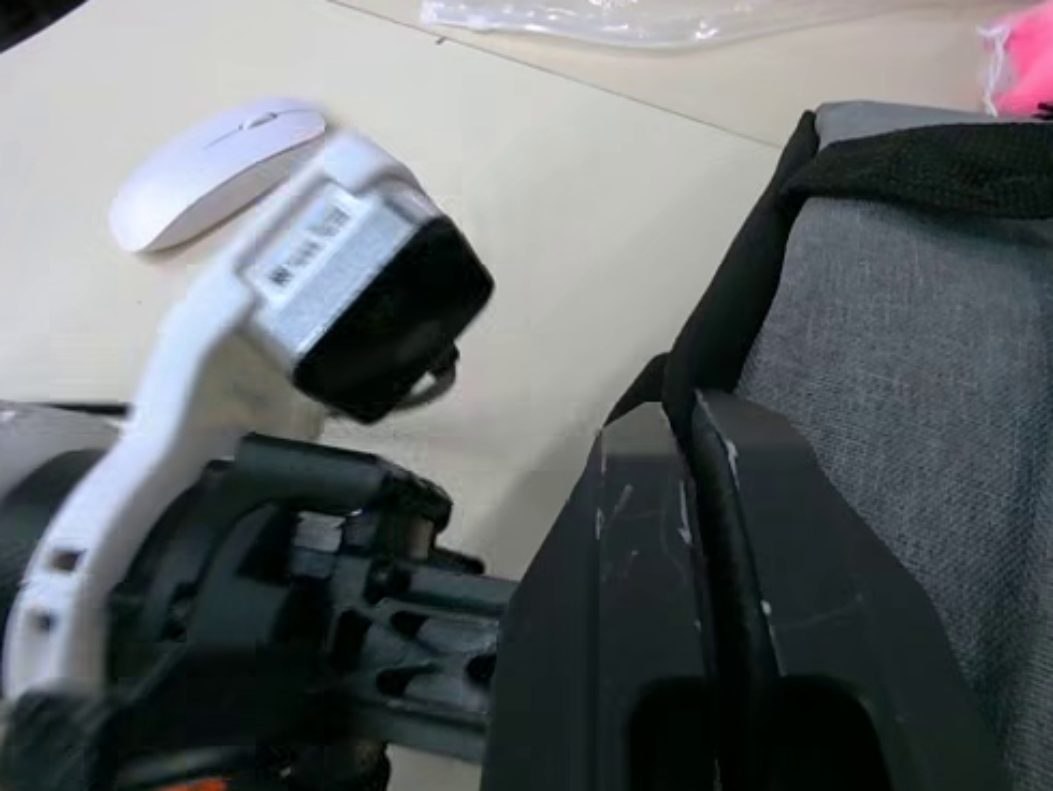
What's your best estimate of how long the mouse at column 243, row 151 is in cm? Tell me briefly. Maybe 10.5 cm.
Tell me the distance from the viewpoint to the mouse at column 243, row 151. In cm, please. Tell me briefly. 37.0 cm, roughly.
